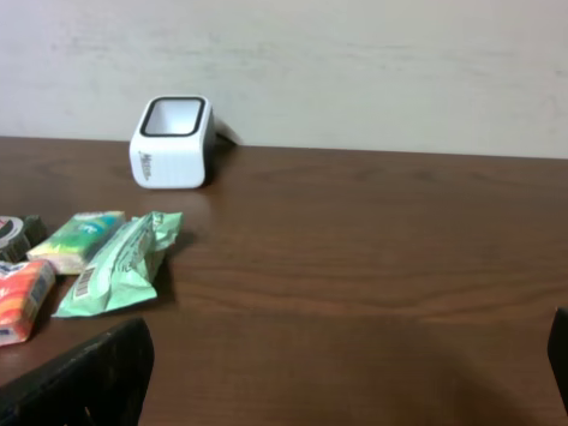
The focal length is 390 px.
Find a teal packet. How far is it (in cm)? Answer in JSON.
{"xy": [113, 283], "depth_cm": 29.8}
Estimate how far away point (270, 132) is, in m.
0.609
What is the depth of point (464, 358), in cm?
28.5
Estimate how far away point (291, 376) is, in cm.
27.0
